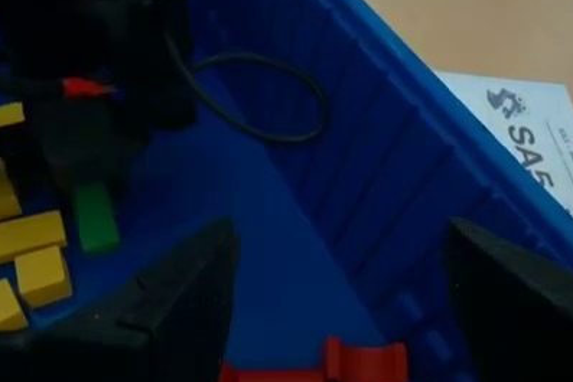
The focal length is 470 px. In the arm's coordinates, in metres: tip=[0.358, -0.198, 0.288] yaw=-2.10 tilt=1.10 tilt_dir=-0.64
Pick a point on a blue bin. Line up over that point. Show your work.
Blue bin: at (339, 203)
Where the gripper would land: below the image
Offset right in the image: about 0.073 m
Offset up in the image: about 0.168 m
Image right, in the arm's axes = (cos(yaw), sin(yaw)) = (cos(-2.10), sin(-2.10)) = (-0.505, -0.863)
Image up, in the arm's axes = (-sin(yaw), cos(yaw)) = (0.863, -0.505)
Move = offset right * image right + offset up * image up = 0.073 * (-0.505, -0.863) + 0.168 * (0.863, -0.505) = (0.108, -0.148) m
Goal = tip + move = (0.358, -0.198) + (0.108, -0.148) = (0.466, -0.346) m
Distance to move = sqrt(0.108^2 + (-0.148)^2) = 0.183 m
Lined up to begin with (within 0.02 m)? 0.183 >= 0.02, so no
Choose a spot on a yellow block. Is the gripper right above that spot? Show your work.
Yellow block: at (9, 238)
Where the gripper would land: below the image
Offset right in the image: about -0.180 m
Offset up in the image: about 0.131 m
Image right, in the arm's axes = (cos(yaw), sin(yaw)) = (cos(-2.10), sin(-2.10)) = (-0.505, -0.863)
Image up, in the arm's axes = (-sin(yaw), cos(yaw)) = (0.863, -0.505)
Move = offset right * image right + offset up * image up = -0.180 * (-0.505, -0.863) + 0.131 * (0.863, -0.505) = (0.204, 0.089) m
Goal = tip + move = (0.358, -0.198) + (0.204, 0.089) = (0.562, -0.109) m
Distance to move = sqrt(0.204^2 + 0.089^2) = 0.223 m
Lined up (within 0.02 m)? 0.223 >= 0.02, so no
